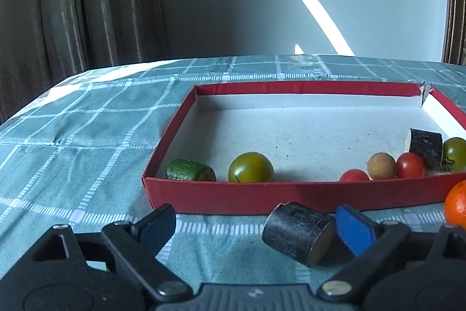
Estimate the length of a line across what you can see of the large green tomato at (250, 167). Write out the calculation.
True size: about 3.2 cm
Opposite edges: (229, 167), (273, 167)
Size in the image = 273 - 229 = 44 px
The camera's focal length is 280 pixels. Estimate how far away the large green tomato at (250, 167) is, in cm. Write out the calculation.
Distance from the camera = focal length * true size / size in the image = 280 * 3.2 / 44 = 20.4 cm
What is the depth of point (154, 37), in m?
1.195
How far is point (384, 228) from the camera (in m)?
0.097
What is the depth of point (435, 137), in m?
0.220
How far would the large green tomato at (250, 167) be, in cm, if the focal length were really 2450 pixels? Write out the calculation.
Distance from the camera = focal length * true size / size in the image = 2450 * 3.2 / 44 = 178.2 cm
